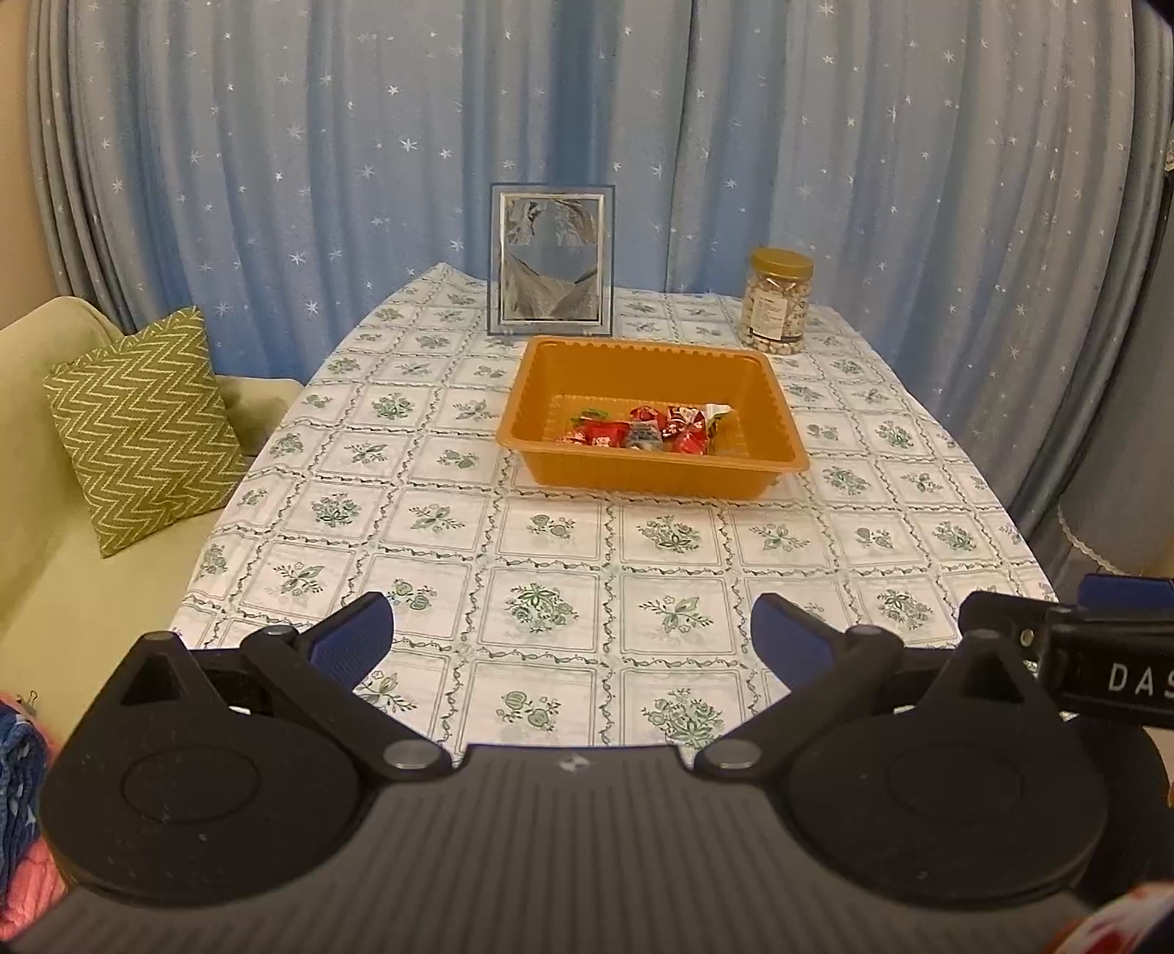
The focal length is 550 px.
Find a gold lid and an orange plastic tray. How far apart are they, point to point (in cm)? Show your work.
Gold lid: pixel (776, 263), depth ≈ 70.1 cm
Orange plastic tray: pixel (564, 376), depth ≈ 62.9 cm
Difference in the image plane ≈ 34.9 cm
Depth difference = 70.1 − 62.9 = 7.2 cm
Total distance = √(difference in the image plane² + depth difference²) = √(34.9² + 7.2²) = 35.6 cm
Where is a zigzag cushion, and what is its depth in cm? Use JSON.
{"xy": [140, 419], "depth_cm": 79.4}
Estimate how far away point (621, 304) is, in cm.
89.0
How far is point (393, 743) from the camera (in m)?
0.061
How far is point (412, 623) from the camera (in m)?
0.383
